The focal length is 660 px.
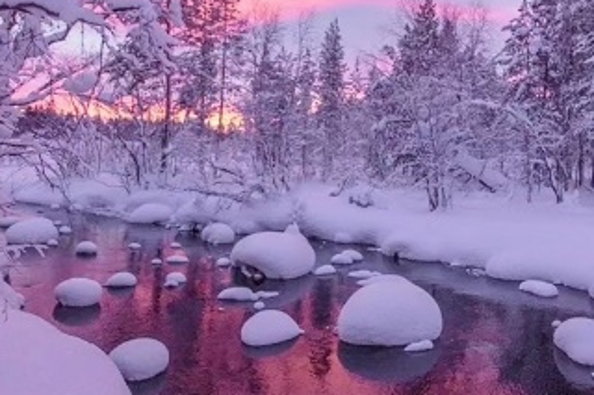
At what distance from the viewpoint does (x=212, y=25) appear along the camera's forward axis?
139ft

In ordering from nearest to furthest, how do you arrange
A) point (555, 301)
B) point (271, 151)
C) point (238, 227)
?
point (555, 301), point (238, 227), point (271, 151)

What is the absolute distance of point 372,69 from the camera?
40.6 meters

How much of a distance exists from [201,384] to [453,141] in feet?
71.4

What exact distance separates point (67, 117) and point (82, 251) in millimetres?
17932

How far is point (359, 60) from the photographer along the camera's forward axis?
4963 cm

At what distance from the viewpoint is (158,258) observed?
77.7 feet

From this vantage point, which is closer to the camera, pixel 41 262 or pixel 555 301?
pixel 555 301

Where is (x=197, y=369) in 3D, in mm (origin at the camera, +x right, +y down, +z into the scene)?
(-1764, 3175, 13415)

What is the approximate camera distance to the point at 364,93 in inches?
1874

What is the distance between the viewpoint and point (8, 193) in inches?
210

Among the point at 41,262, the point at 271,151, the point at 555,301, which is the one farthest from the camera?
the point at 271,151

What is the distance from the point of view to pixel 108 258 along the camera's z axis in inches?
922

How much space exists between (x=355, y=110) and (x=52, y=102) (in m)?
46.6

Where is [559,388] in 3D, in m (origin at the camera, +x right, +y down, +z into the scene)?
(4.92, 3.53, 12.26)

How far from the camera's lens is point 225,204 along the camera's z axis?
3042 centimetres

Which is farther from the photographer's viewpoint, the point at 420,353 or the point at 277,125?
the point at 277,125

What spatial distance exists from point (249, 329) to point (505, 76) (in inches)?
1091

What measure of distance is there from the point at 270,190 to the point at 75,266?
35.0ft

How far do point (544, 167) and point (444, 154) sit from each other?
5636 mm

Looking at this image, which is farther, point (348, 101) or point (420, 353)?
point (348, 101)

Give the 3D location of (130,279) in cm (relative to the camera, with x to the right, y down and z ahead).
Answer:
(-444, 214, 1967)

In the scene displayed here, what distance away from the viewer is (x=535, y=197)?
108 feet
